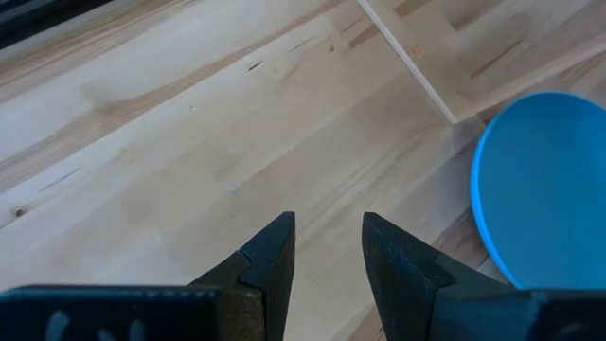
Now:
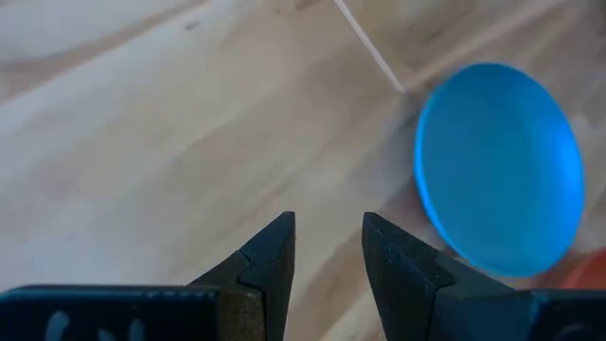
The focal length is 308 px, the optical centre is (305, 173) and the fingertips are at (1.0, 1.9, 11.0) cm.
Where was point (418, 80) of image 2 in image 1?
[472, 112]
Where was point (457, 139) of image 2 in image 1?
[516, 170]
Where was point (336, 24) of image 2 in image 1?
[388, 58]
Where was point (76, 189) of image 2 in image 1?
[146, 218]
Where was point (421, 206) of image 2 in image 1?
[478, 234]
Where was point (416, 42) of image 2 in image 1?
[468, 73]
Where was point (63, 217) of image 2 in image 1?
[134, 243]
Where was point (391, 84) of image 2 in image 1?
[443, 115]
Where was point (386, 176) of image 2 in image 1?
[441, 208]
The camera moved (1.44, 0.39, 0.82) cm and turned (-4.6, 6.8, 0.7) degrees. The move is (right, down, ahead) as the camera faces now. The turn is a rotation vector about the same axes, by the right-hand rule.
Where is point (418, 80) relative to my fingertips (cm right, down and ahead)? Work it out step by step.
In image 1: (472, 112)
Lens distortion: small
Corrected for the turn = (472, 112) rotated by (4.6, -6.8, -0.7) degrees = (429, 88)
Shift in x = 429 - 418 = 11 px
Pixels from centre = 429 - 305 = 124 px
Depth = (focal length * move right - pixels from centre * move ahead) / shift = (308 * 1.44 - 124 * 0.82) / 11 = (443.52 - 101.68) / 11 = 341.84 / 11 = 31.1 cm
Right of the camera ≈ 11.6 cm
Down from the camera ≈ -9.4 cm
Offset = (right, down, depth) - fingertips = (11.6, -9.4, 31.1) - (1.0, 1.9, 11.0) = (10.6, -11.3, 20.1) cm
Between the fingers? no
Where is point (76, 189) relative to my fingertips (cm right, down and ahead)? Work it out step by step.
In image 1: (146, 218)
Lens distortion: small, but the point shifts too little to triangulate reliably
Estimated depth ≈ 20.2 cm
Right of the camera ≈ -15.2 cm
Down from the camera ≈ 1.1 cm
Offset = (right, down, depth) - fingertips = (-15.2, 1.1, 20.2) - (1.0, 1.9, 11.0) = (-16.2, -0.8, 9.2) cm
Between the fingers? no
